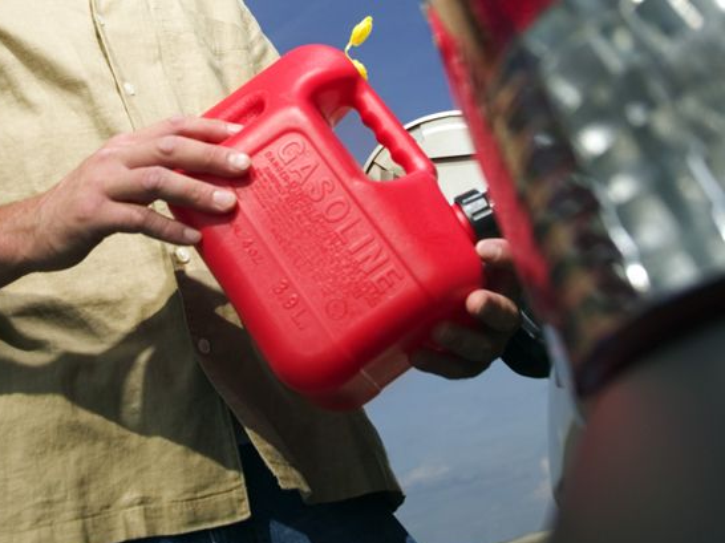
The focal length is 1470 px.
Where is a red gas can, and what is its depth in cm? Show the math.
Pixel: (332, 234)
Edge pixels: (284, 56), (375, 393)
Apparent size = √((375 − 284)² + (393 − 56)²) = 349 px
Physical size ≈ 25.0 cm
Depth = focal length × physical size ÷ apparent size = 1470 × 25.0 ÷ 349 = 105.3 cm
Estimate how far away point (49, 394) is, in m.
1.219
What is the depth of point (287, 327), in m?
1.044
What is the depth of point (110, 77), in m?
1.350
